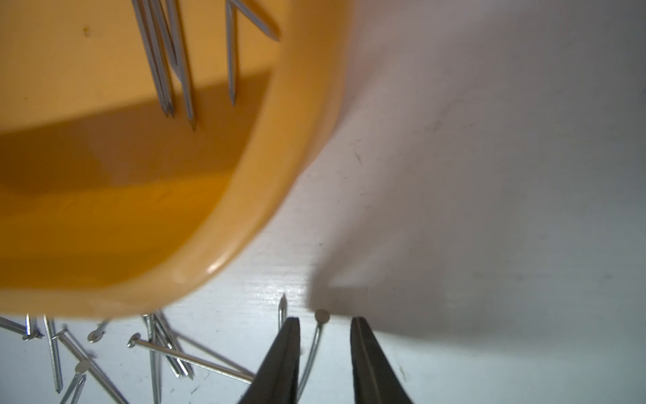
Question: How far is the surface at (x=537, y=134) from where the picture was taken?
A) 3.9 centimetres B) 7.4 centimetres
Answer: B

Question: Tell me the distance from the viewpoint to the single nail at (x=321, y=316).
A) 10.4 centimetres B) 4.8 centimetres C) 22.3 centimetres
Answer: A

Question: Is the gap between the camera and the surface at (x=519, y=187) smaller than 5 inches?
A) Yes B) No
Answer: A

